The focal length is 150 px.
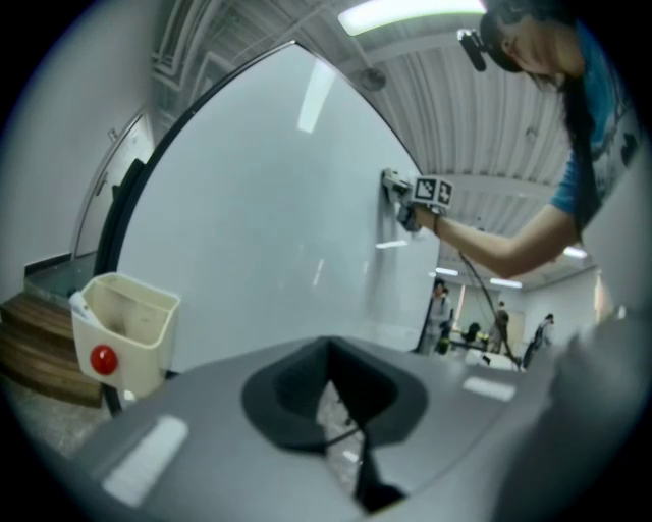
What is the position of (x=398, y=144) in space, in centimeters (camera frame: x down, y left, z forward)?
(-49.4, -30.0, 52.4)

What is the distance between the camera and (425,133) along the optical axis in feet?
4.14

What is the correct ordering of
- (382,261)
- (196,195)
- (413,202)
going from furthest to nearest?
(382,261)
(413,202)
(196,195)

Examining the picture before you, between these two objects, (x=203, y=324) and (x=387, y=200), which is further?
(x=387, y=200)

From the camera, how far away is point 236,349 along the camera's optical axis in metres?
0.23

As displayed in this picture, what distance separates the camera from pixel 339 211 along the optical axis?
351mm

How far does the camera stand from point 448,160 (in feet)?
4.79

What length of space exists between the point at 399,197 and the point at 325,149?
9.39 inches

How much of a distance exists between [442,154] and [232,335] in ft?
8.12

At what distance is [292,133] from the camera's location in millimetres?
266

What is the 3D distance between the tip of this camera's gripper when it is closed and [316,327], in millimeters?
246

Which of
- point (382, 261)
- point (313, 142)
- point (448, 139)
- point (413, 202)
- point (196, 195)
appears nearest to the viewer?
point (196, 195)

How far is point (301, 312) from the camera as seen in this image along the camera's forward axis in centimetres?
30.8

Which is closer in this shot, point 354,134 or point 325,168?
point 325,168

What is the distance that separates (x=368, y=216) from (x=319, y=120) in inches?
11.10

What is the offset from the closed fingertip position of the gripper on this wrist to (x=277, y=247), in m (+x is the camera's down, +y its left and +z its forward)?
(-0.078, 0.099, 0.161)

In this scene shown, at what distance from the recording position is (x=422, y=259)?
2.229 ft

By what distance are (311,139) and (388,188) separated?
0.845 feet

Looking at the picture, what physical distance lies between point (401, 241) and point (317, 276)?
38.2 centimetres

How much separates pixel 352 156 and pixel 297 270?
337 millimetres

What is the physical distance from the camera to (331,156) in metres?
0.33

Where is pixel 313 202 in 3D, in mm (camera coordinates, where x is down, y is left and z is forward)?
(-122, 30, 308)

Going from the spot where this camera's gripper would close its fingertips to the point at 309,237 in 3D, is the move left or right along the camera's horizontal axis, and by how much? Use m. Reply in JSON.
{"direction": "left", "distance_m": 0.046}

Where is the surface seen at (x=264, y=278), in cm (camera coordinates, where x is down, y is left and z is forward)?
(3.2, 11.3, 26.0)

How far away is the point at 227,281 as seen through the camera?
0.22m

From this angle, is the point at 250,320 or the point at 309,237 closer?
the point at 250,320

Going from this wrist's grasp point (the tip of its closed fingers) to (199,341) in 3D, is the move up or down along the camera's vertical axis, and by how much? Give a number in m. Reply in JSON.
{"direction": "down", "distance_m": 0.080}
